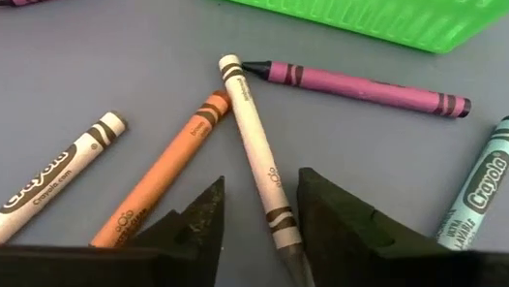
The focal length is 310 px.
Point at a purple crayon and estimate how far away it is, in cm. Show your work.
Position in the image: (411, 98)
Opposite edges: (242, 65), (470, 109)
Apparent size = sqrt((470 - 242)**2 + (109 - 65)**2) = 232 px
Physical size ~ 8.3 cm
Distance = focal length * physical size / apparent size = 310 * 8.3 / 232 = 11.1 cm
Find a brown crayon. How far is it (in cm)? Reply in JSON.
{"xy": [124, 223], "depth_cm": 9.1}
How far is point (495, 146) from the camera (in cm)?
10.3
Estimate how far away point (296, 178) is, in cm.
10.1
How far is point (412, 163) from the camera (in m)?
0.10
